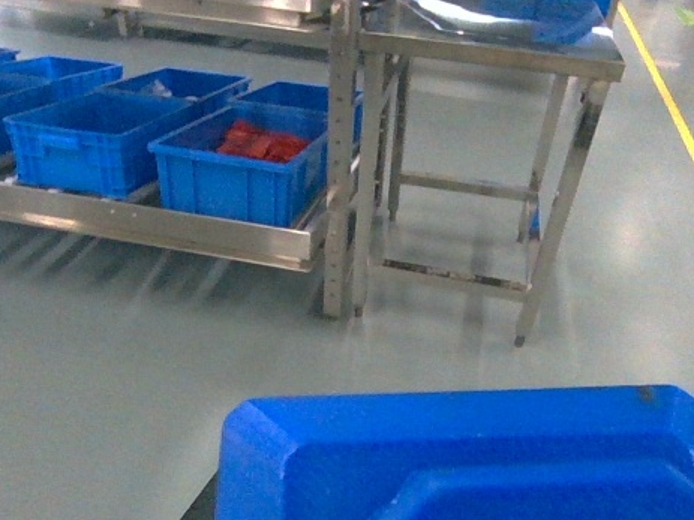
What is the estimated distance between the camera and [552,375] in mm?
1581

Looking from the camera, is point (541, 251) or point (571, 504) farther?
point (541, 251)

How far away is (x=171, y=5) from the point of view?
120.2 centimetres

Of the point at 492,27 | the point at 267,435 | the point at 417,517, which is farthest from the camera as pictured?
the point at 492,27

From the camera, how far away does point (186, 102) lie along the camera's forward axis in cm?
187.4

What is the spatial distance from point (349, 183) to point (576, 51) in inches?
22.54

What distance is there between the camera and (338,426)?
0.07 meters

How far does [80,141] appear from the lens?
1.51m

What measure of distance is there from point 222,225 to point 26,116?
617 millimetres

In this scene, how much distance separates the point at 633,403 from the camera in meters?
0.07

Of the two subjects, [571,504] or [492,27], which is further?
[492,27]

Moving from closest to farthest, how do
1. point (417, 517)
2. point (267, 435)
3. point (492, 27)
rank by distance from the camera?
point (417, 517)
point (267, 435)
point (492, 27)

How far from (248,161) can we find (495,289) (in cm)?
71.4

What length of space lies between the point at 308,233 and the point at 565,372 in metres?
0.79

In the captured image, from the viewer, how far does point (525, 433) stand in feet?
0.22

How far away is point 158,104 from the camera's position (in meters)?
1.88

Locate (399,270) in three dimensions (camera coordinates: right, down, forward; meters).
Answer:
(0.142, 0.031, 1.637)

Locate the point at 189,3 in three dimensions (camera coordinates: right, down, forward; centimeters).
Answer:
(-29.5, -48.1, 119.1)

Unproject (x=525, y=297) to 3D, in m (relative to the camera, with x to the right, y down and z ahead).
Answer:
(0.473, 0.101, 1.588)

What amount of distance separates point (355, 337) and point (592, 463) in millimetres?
1628

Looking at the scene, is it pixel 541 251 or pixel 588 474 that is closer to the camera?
pixel 588 474

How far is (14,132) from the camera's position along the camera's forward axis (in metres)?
1.55
